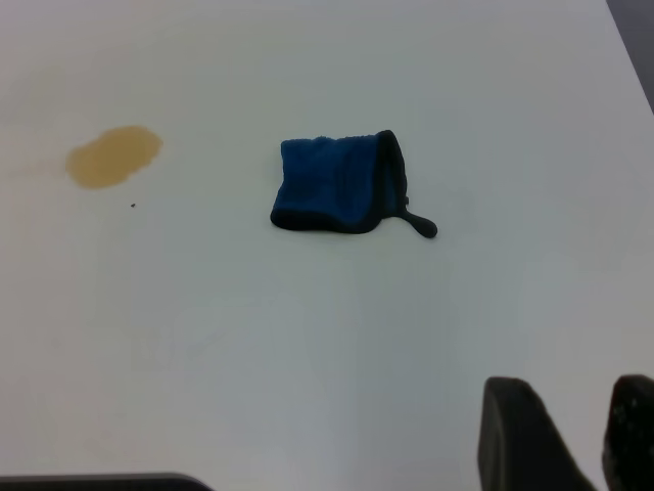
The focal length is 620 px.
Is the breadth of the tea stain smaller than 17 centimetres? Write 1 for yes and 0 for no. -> 1
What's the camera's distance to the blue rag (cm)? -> 57.6 centimetres
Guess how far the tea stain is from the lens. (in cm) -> 62.0 centimetres
